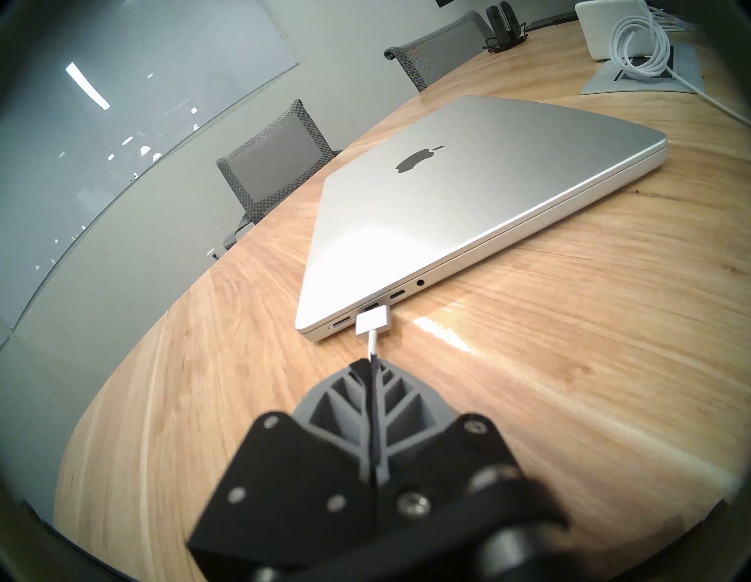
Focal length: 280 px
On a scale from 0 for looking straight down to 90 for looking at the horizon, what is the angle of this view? Around 56 deg.
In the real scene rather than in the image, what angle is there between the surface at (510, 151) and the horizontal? Around 1 deg.
